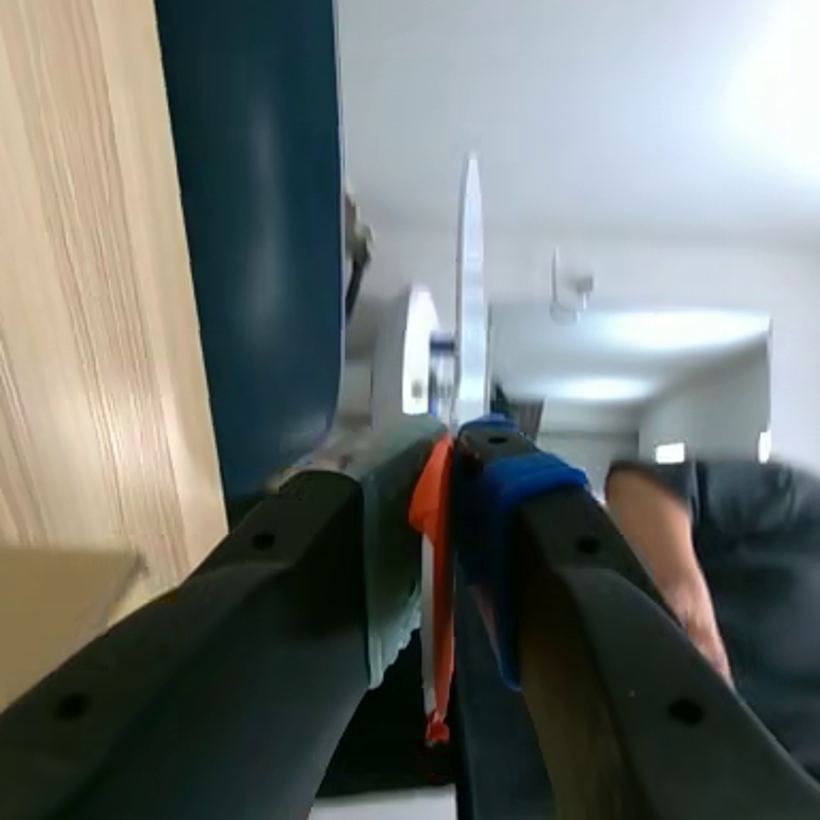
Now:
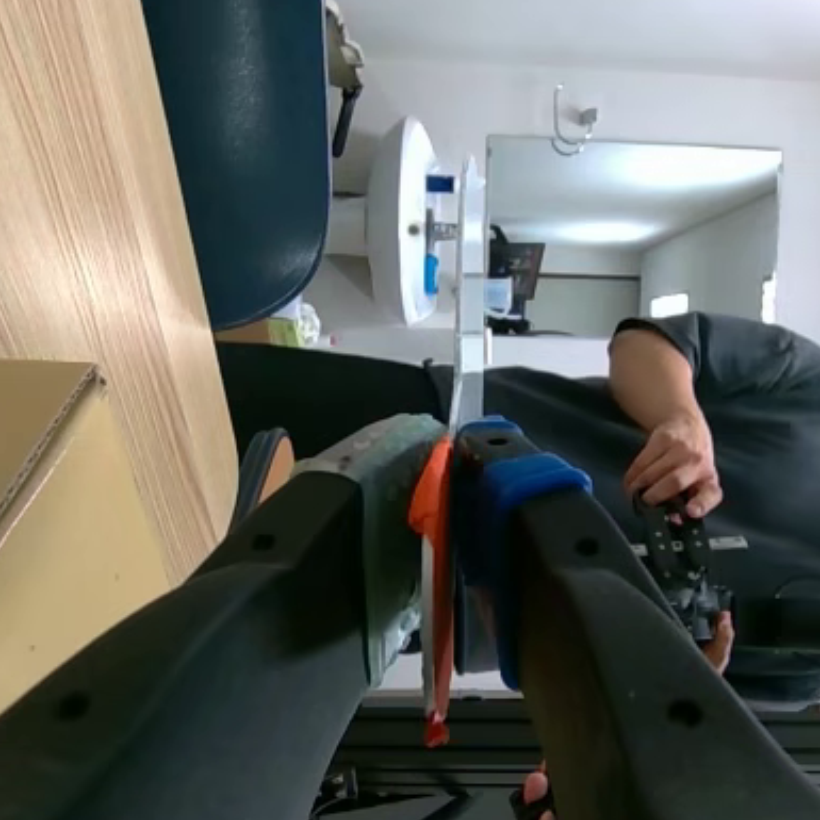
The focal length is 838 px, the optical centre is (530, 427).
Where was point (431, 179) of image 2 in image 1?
[434, 342]
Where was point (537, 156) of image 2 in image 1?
[536, 321]
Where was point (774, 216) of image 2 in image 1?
[765, 375]
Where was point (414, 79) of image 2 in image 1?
[421, 249]
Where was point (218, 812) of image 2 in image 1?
on the gripper
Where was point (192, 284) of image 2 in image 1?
[207, 443]
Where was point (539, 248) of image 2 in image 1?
[538, 406]
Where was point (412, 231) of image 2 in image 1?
[415, 390]
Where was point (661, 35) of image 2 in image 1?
[653, 211]
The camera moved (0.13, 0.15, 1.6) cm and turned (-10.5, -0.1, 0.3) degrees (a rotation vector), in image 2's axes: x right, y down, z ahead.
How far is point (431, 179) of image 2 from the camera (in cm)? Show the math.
In image 1: (434, 342)
Lens distortion: small
Corrected for the turn = (434, 342) rotated by (10.5, 0.1, -0.3) degrees = (431, 183)
Parallax in y = 183 - 179 = 4 px, too small to triangulate
Depth ≈ 239.4 cm
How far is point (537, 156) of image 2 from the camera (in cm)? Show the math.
In image 1: (536, 321)
Lens distortion: small
Corrected for the turn = (536, 321) rotated by (10.5, 0.1, -0.3) degrees = (537, 159)
Parallax in y = 159 - 156 = 3 px, too small to triangulate
Depth ≈ 258.0 cm
